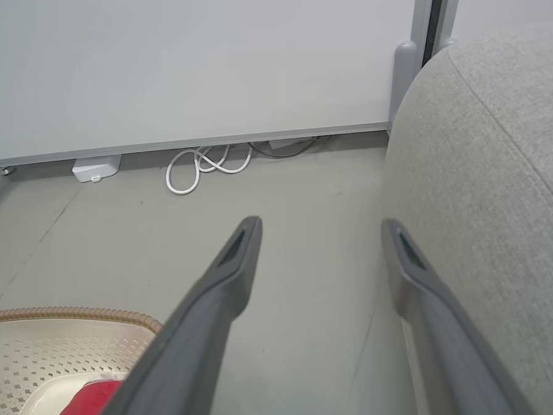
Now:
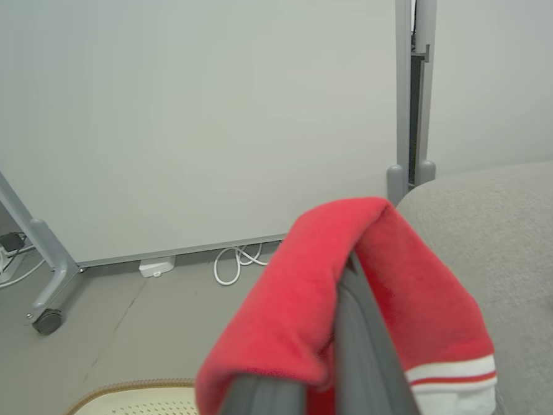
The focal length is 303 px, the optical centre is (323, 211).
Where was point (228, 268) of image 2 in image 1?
[183, 175]
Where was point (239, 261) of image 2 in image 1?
[199, 167]
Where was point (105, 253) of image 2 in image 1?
[25, 149]
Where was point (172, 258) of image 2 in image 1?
[116, 160]
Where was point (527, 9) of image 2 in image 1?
out of view
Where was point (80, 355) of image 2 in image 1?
out of view
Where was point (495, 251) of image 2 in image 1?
out of view
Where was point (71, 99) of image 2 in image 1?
out of view
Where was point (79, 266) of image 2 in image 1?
out of view
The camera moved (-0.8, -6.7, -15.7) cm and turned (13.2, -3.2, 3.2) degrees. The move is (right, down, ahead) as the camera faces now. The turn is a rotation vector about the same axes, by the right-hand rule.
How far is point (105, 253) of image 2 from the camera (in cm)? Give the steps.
In image 1: (25, 149)
Lens distortion: too large to triangulate
Depth ≈ 85.8 cm
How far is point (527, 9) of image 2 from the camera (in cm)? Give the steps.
In image 1: out of view, so can't triangulate
Depth ≈ 56.6 cm
